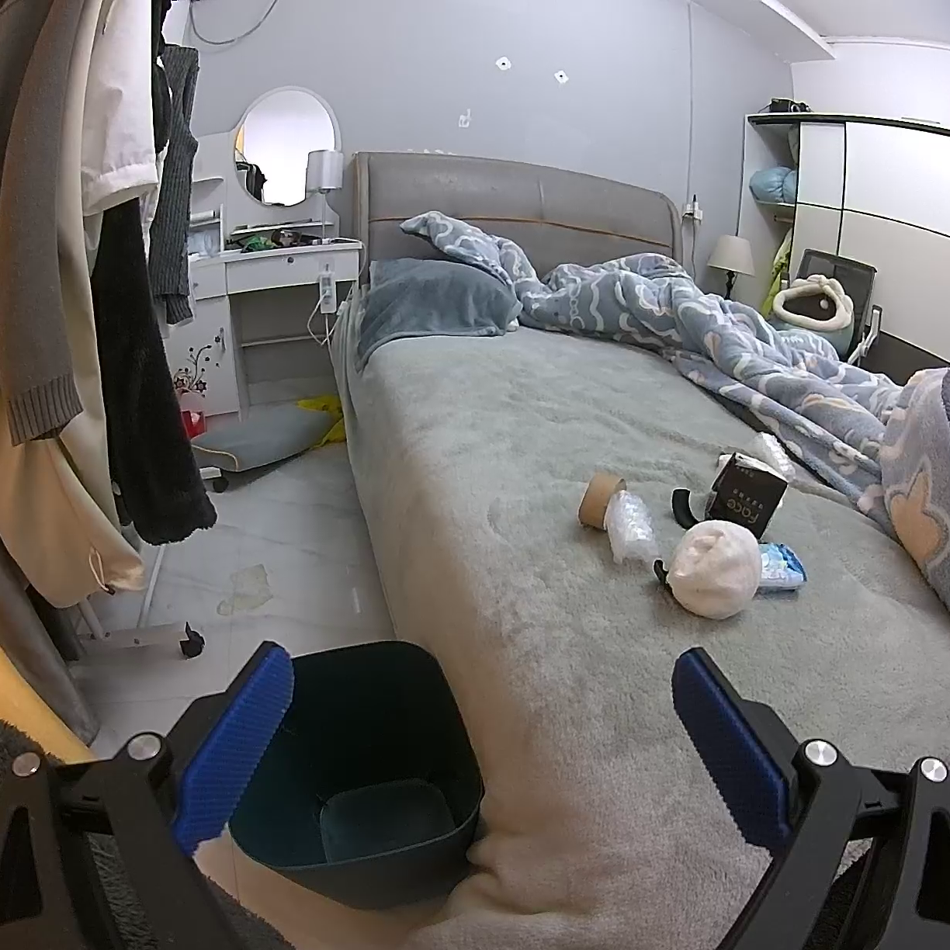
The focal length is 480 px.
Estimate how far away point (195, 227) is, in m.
1.351
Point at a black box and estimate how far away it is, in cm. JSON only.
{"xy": [747, 492], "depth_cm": 35.6}
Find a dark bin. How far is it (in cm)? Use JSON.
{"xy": [359, 803], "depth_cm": 55.3}
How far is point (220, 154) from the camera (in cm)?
125.8
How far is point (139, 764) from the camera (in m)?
0.056
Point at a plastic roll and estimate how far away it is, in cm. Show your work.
Position in the image: (605, 485)
Endpoints: (587, 526), (613, 474)
Apparent size = √((613 − 587)² + (526 − 474)²) = 58 px
Real size ≈ 4.7 cm
Distance = focal length × real size ÷ apparent size = 480 × 4.7 ÷ 58 = 38.9 cm
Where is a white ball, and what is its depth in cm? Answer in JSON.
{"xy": [713, 573], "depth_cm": 27.5}
